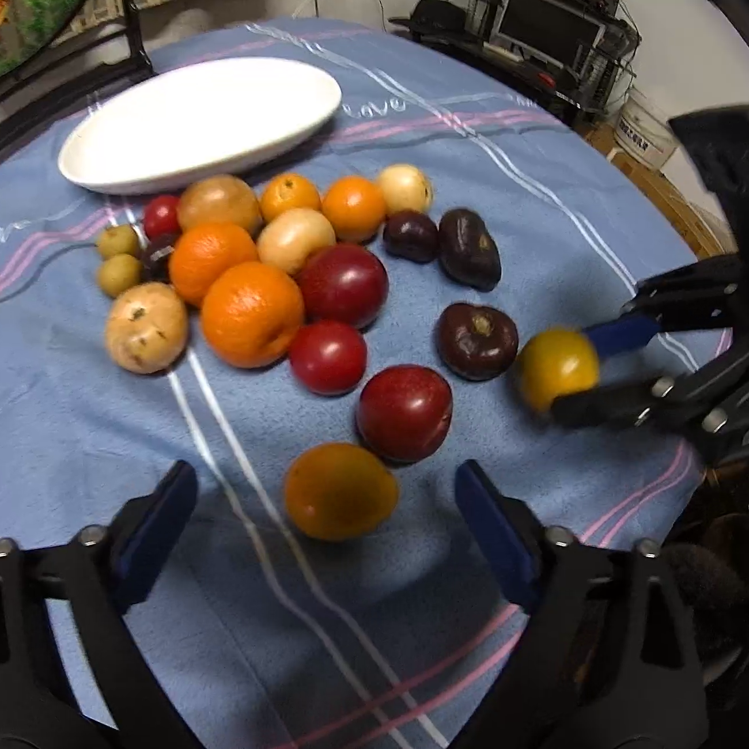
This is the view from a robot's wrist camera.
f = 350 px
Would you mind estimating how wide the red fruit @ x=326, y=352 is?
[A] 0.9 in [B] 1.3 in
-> B
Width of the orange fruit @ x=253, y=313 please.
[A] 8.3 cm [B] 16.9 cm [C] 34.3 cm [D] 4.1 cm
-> D
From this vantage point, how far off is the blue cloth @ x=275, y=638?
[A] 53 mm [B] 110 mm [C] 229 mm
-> B
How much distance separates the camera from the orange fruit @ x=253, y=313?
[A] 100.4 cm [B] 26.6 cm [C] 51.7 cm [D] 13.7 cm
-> D
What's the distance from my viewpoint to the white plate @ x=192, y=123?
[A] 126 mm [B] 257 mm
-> B
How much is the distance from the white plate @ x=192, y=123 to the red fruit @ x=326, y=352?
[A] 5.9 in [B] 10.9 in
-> B
